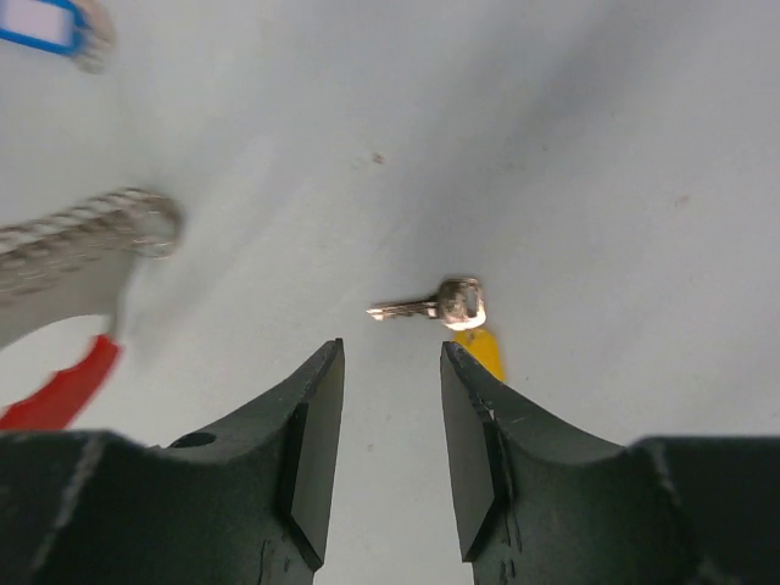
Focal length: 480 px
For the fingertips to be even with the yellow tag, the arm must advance 1.8 in.
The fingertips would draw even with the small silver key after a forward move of 2.3 in.
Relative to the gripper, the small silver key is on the right.
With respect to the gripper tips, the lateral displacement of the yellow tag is 1.6 in to the right.
